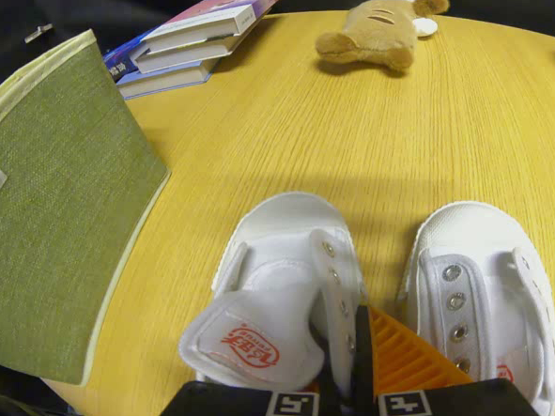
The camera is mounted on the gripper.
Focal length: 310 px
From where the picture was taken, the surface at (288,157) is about 27.0 centimeters away.
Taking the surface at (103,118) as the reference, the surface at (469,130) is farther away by 3.2 centimeters.
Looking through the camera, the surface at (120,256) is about 24.5 centimeters away.
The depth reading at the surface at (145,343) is 20.2 centimeters.
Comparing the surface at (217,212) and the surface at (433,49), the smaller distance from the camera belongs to the surface at (217,212).
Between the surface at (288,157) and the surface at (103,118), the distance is 16.5 centimeters.
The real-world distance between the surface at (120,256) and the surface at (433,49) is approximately 47.4 centimeters.
